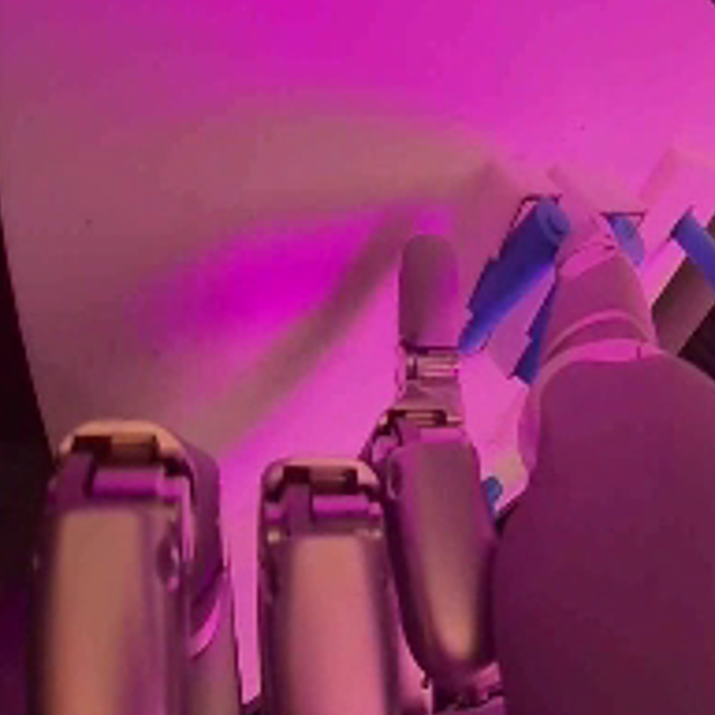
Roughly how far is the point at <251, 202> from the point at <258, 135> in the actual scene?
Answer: 12 millimeters
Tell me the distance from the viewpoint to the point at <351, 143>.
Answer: 102 millimeters
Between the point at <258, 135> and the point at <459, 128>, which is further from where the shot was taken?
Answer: the point at <459, 128>
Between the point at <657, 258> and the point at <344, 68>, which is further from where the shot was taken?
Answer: the point at <657, 258>
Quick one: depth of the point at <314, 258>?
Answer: 117 millimeters
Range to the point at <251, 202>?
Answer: 98 millimeters
